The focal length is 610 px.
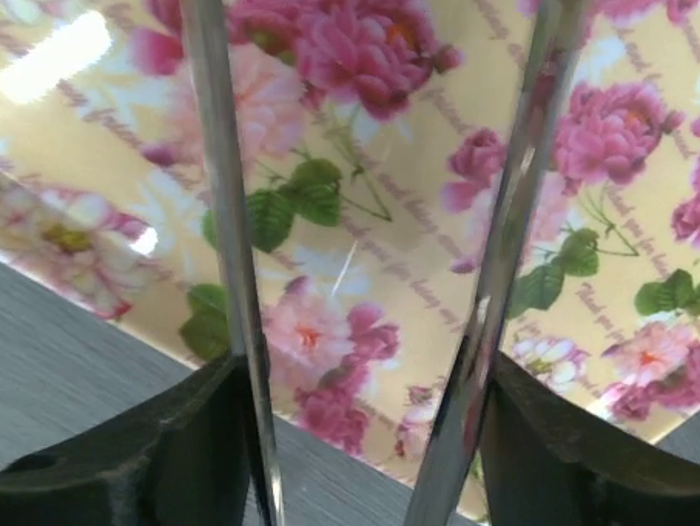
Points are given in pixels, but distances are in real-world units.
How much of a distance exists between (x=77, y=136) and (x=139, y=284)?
0.04 meters

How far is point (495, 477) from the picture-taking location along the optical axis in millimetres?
117

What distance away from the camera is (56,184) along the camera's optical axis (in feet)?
0.46

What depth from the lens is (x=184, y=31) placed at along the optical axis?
0.13 metres

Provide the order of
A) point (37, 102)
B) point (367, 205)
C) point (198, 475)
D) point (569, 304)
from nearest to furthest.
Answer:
point (198, 475) < point (37, 102) < point (367, 205) < point (569, 304)

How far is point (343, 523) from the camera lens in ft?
0.75

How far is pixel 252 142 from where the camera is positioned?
0.14 m

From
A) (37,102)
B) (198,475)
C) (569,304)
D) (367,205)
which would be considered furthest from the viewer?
(569,304)

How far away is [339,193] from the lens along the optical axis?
153 millimetres

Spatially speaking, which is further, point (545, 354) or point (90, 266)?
point (545, 354)

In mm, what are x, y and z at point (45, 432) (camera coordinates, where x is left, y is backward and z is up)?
(88, -177, -49)

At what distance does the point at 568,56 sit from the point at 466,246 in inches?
2.17

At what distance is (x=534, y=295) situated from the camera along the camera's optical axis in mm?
184

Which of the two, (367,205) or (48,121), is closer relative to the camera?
(48,121)

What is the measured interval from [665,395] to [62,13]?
0.22 metres

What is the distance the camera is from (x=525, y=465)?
9.4 centimetres

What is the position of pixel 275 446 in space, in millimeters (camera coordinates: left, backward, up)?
(24, -197, -60)

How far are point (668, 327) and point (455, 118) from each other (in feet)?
0.39

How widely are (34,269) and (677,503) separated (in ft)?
0.43

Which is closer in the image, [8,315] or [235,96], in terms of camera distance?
[235,96]

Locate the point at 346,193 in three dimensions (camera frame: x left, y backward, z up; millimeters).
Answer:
(1, -153, 17)

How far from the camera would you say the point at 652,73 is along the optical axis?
15.3cm

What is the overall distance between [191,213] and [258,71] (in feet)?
0.12
